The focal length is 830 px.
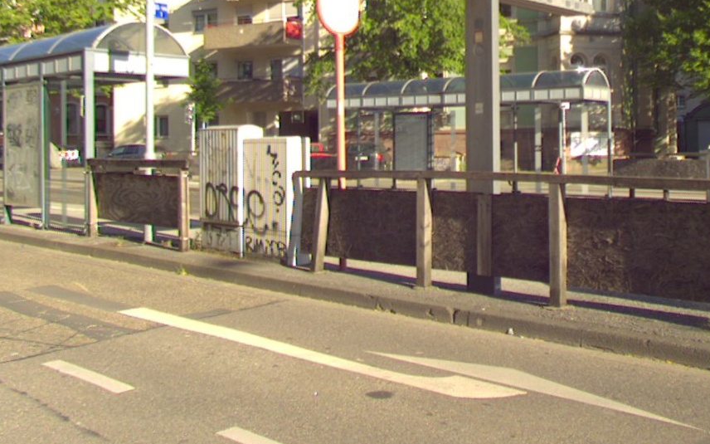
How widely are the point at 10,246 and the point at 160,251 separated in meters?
3.20

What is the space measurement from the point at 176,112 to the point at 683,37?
90.9ft

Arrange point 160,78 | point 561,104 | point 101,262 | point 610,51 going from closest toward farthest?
point 101,262 < point 160,78 < point 561,104 < point 610,51

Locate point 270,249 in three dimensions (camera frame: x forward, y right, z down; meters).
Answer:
(9.08, -0.88, 0.27)

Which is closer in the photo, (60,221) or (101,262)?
(101,262)

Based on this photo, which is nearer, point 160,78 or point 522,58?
point 160,78

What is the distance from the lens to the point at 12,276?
31.3ft

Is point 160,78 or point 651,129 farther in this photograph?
point 651,129

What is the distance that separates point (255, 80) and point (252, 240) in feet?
113

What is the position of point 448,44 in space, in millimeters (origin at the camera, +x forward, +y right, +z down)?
(29246, 3377, -6205)

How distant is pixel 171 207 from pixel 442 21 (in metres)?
20.8

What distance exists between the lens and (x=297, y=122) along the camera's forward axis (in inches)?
1642

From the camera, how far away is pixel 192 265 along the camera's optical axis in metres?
9.36

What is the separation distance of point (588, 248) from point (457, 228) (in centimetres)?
130

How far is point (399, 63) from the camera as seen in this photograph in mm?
32714

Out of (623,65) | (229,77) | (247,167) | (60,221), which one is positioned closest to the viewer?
(247,167)

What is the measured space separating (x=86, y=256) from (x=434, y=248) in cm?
518

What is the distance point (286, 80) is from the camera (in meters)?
40.4

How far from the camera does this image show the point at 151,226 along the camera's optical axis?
1066cm

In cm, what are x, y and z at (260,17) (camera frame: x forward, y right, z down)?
(4245, -482, -1026)

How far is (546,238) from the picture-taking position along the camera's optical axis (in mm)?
6614

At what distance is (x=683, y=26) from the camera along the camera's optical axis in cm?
2884

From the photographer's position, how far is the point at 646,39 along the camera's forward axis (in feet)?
100
